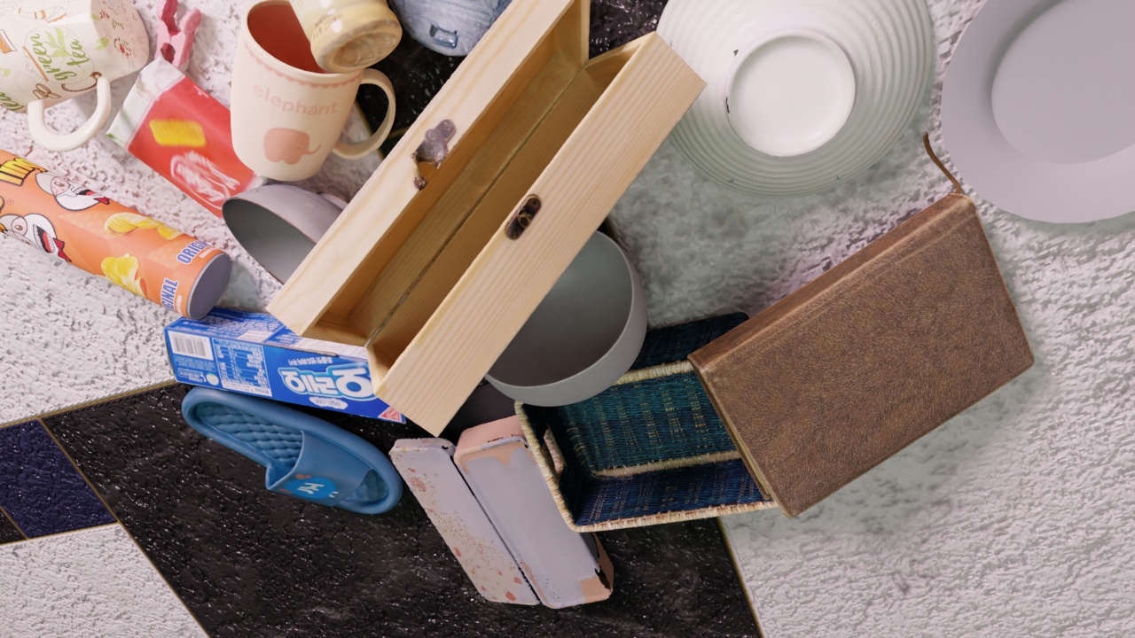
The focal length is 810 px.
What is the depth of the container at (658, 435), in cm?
65.1
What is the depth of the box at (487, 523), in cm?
76.1
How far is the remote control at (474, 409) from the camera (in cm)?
71.8
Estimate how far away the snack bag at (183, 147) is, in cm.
61.7
